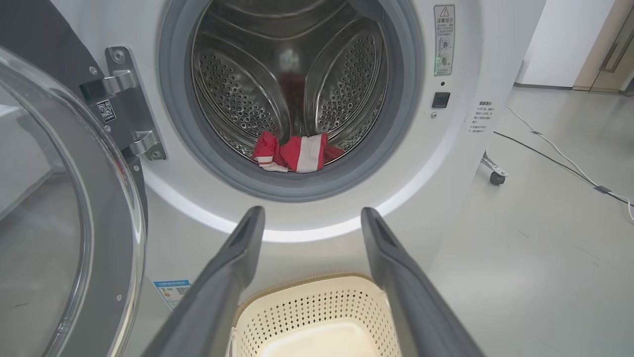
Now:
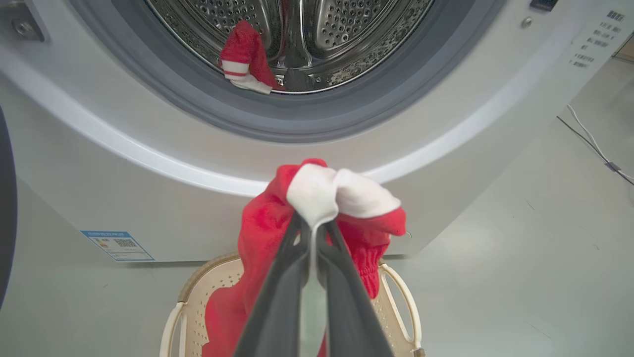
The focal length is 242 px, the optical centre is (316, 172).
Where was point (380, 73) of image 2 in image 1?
[355, 152]
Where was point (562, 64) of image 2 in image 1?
[469, 132]
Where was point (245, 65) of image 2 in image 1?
[270, 157]
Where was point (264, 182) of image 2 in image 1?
[293, 231]
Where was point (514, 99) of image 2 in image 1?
[446, 157]
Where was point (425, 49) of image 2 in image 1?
[377, 138]
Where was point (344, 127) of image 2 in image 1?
[338, 188]
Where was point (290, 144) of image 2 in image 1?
[304, 203]
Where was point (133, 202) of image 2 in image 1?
[201, 253]
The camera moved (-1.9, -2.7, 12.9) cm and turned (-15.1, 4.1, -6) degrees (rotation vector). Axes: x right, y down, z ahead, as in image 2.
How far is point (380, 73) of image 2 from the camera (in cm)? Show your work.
Same point in image 1: (355, 152)
Lens distortion: small
With the camera's turn undone = (355, 152) rotated by (15.1, -4.1, 6) degrees = (344, 89)
Disparity in x = 344 - 380 = -36 px
Pixels from centre = 344 - 316 = 28 px
Depth = (focal length * move right - pixels from centre * move ahead) / disparity = (242 * (-1.9) - 28 * 12.9) / (-36) = (-459.8 - 361.2) / (-36) = -821 / (-36) = 22.8 cm
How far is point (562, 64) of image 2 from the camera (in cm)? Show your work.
Same point in image 1: (469, 132)
Lens distortion: too large to triangulate
Depth: about 20.8 cm
